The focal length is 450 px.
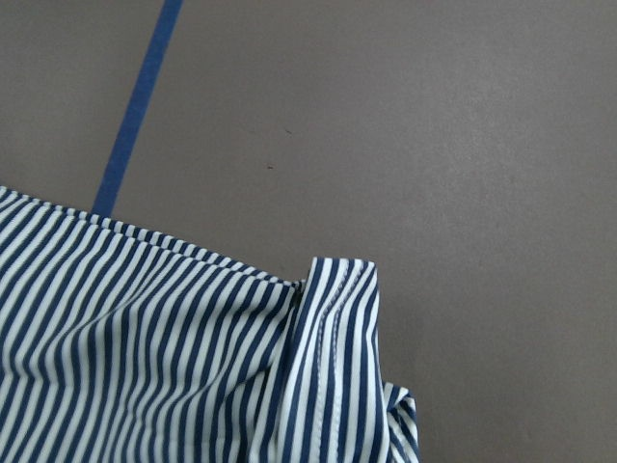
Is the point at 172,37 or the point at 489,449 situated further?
the point at 172,37

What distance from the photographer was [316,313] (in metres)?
0.169

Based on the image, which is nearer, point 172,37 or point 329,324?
point 329,324

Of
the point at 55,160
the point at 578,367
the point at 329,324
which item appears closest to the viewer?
the point at 329,324

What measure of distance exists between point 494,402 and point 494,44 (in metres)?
0.180

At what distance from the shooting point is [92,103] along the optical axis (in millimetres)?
229

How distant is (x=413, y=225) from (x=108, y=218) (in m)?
0.144

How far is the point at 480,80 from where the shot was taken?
0.231m

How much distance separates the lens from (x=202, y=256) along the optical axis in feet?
0.660

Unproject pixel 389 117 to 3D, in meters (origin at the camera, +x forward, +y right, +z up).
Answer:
(0.226, 0.041, 0.057)

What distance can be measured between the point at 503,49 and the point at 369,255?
13.4cm

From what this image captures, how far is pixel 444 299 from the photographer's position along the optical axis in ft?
0.658

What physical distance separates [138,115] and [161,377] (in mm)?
130

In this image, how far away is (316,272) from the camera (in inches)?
6.98

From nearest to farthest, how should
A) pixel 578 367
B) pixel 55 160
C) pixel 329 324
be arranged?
pixel 329 324
pixel 578 367
pixel 55 160

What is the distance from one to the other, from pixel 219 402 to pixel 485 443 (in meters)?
0.110

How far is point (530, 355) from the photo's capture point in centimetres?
19.4

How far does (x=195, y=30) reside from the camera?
9.47 inches

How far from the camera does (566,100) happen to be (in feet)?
0.746

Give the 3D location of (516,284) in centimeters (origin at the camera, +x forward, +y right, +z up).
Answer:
(20.2, 9.4, -2.4)

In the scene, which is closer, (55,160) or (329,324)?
(329,324)

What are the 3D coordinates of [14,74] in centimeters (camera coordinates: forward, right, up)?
(23.4, -15.6, 8.2)

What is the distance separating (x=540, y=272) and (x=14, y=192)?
0.822 feet
